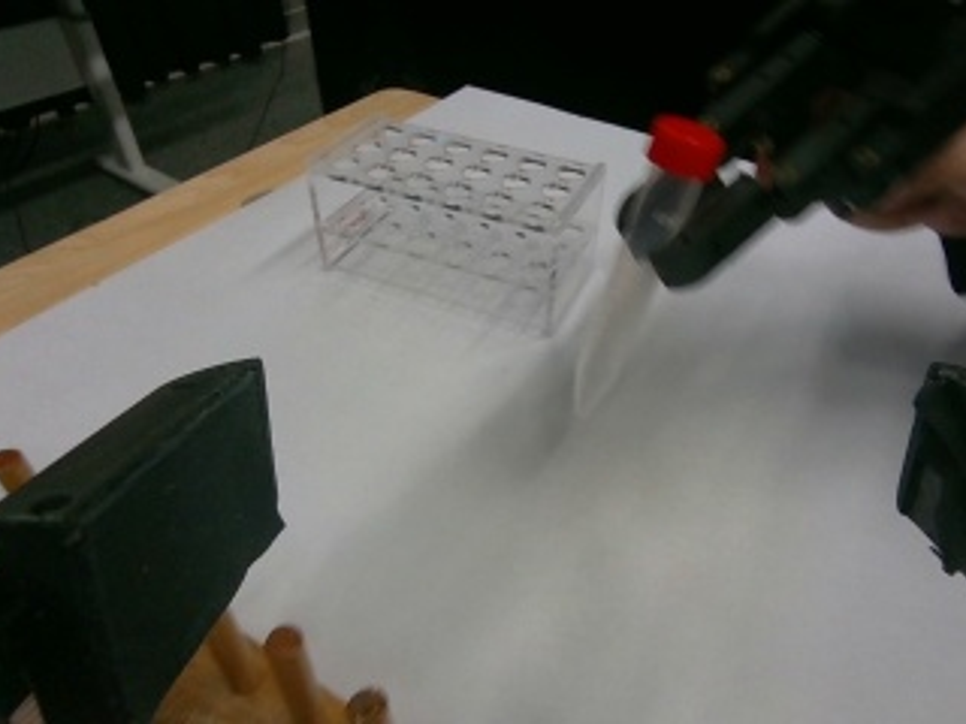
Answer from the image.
the red cap at (686,143) distance to camera: 18.8 centimeters.
the red cap at (686,143) grasp width: 2.1 centimeters.
